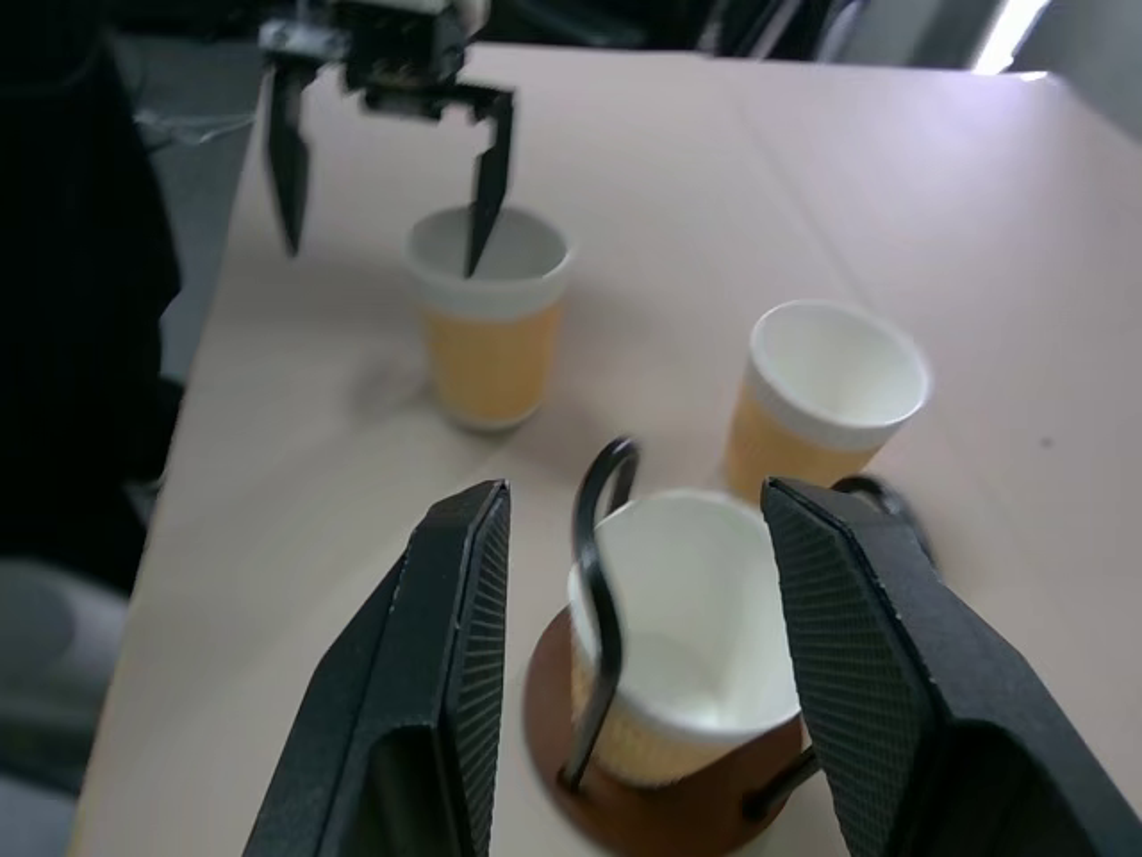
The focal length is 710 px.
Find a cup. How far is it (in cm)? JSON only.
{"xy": [489, 320], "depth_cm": 28.0}
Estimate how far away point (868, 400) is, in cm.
30.8
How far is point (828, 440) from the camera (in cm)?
27.5
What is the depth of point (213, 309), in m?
0.37
